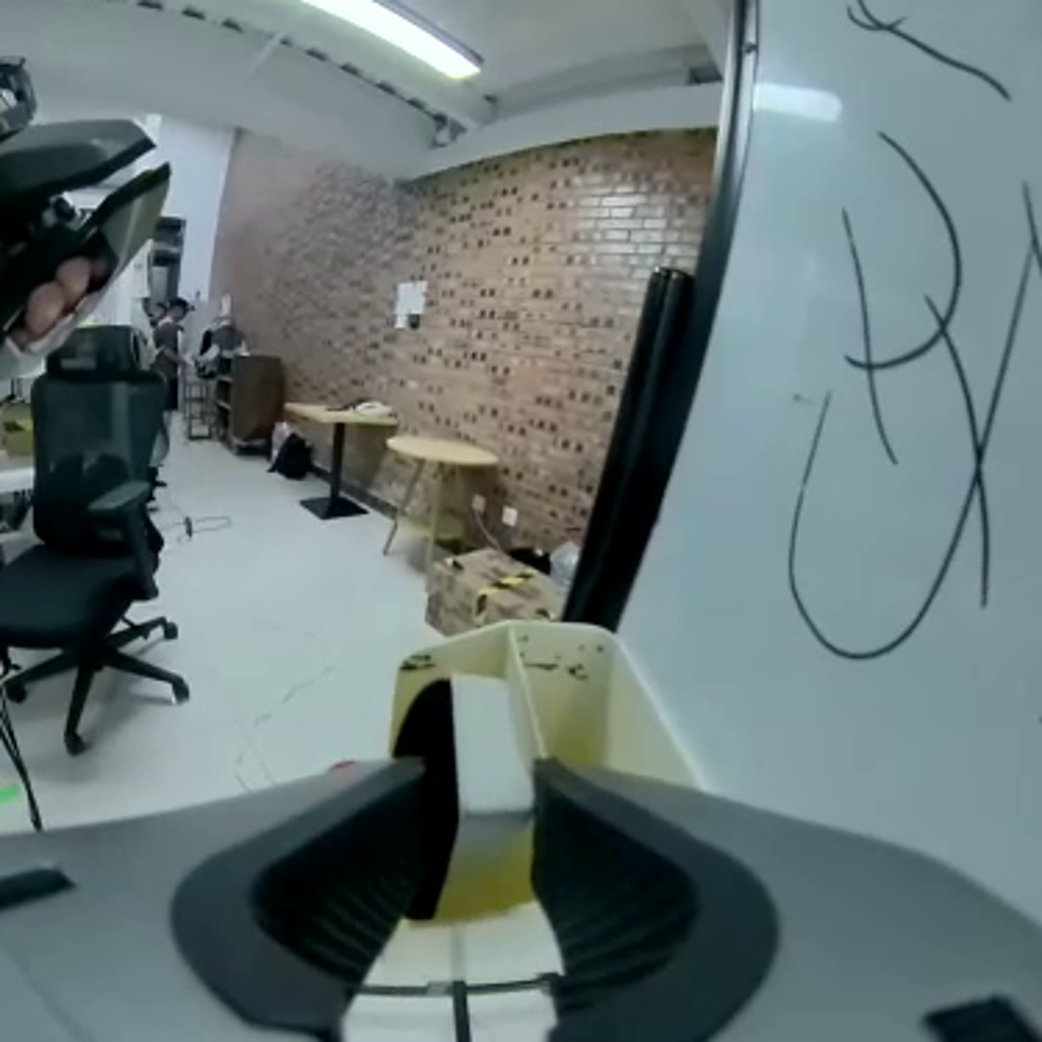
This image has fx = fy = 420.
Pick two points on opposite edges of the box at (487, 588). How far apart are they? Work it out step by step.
True span ≈ 54.2 cm
Edges: (428, 598), (548, 579)
Span in the image = √((548 − 428)² + (598 − 579)²) = 121 px
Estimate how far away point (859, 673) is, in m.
0.07
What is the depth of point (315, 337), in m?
3.42
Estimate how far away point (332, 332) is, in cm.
324.8
